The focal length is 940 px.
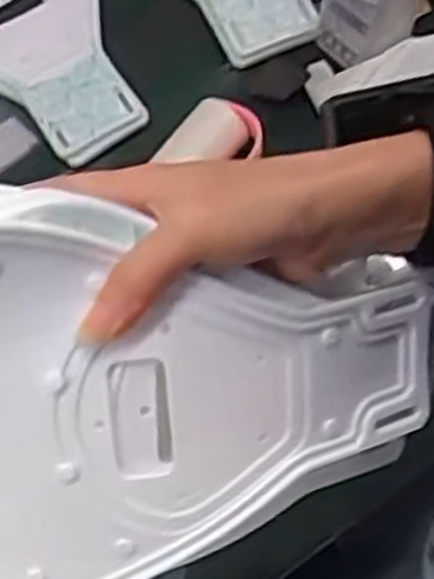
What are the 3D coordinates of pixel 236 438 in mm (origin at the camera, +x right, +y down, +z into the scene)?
(8, 63, 396)

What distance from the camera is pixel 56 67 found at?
2.315 feet

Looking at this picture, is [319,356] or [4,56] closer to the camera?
[319,356]

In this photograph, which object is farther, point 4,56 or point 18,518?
point 4,56

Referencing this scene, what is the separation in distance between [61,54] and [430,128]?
0.397 meters

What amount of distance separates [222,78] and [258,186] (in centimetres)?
70.1

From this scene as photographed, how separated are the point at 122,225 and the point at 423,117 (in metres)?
0.135

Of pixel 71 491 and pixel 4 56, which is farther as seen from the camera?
pixel 4 56

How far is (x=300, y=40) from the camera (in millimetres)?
712

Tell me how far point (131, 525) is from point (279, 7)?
1.504ft

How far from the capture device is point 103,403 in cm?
37.7

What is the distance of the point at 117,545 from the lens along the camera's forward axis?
1.298 ft

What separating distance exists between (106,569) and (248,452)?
8.1cm

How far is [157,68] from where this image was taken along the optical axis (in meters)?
1.012

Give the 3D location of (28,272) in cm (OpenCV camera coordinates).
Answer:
(-7.2, -0.7, 35.5)

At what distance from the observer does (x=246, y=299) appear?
0.377m

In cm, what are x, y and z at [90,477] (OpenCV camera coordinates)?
(-5.3, 7.8, 38.6)

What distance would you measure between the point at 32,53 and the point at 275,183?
0.406 m

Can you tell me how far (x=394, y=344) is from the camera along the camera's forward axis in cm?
42.1

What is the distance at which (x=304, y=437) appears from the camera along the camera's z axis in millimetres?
404

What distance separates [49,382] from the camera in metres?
0.370
